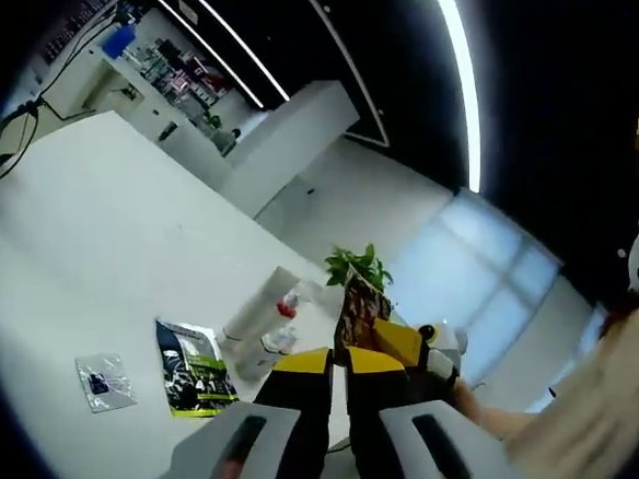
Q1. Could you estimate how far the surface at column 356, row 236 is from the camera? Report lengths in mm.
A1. Approximately 2831 millimetres

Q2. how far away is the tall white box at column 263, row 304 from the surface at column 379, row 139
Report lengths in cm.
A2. Approximately 353.4 centimetres

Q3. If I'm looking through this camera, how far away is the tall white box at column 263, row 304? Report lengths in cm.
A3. Approximately 33.9 centimetres

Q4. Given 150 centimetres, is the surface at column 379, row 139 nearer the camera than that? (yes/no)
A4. No

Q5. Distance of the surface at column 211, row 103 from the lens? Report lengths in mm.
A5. Approximately 4837 millimetres

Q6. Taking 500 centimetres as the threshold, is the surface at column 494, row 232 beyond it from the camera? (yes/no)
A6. No

